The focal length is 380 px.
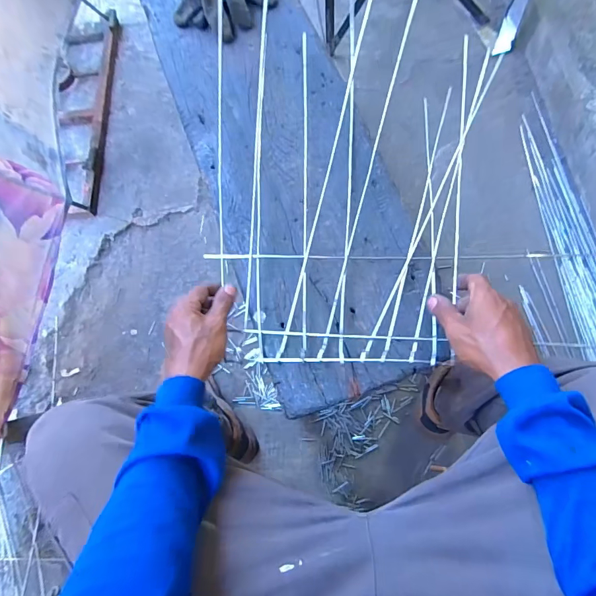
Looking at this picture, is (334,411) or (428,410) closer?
(428,410)

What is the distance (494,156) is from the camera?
96.0 centimetres

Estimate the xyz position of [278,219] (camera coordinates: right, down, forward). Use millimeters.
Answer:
(-24, -107, 535)

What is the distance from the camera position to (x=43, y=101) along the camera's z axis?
1116 mm

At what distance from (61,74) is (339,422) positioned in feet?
4.106

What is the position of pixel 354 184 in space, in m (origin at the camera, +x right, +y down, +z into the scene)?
(0.080, -0.154, 0.522)

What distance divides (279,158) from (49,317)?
0.748 meters

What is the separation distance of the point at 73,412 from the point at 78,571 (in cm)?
14.9

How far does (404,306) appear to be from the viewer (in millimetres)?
476

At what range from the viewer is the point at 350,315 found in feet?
1.584

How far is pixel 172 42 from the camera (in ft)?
2.130

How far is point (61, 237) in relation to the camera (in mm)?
1004

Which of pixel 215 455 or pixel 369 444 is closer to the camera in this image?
pixel 215 455

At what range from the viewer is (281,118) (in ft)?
1.909

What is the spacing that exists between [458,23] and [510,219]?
633 millimetres

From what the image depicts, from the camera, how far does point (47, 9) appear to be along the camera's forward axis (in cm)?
114.6

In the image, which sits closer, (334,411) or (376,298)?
(376,298)

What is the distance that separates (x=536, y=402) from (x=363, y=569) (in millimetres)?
228

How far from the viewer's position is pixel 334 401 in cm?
45.4

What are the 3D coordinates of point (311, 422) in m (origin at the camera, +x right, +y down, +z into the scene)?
(0.034, 0.273, 0.830)

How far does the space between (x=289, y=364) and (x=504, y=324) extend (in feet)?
0.798

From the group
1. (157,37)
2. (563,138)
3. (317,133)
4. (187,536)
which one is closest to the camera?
(187,536)

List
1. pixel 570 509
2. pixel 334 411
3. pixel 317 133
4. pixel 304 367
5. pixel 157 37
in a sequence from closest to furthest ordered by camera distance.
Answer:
1. pixel 570 509
2. pixel 304 367
3. pixel 317 133
4. pixel 157 37
5. pixel 334 411
